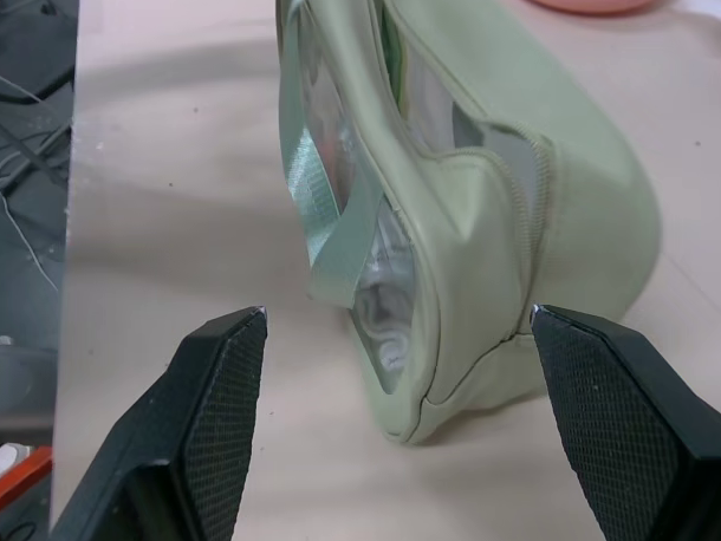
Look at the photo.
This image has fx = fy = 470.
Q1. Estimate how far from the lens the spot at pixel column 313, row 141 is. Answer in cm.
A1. 21.1 centimeters

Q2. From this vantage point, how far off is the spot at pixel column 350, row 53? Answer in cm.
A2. 15.4 centimeters

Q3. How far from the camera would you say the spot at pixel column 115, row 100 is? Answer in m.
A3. 0.403 meters

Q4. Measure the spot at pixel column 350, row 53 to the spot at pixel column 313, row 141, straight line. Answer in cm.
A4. 6.1 centimeters

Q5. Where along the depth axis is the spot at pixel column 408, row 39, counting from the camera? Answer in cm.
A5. 16.3 centimeters

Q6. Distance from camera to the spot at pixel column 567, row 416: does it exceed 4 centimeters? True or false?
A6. true

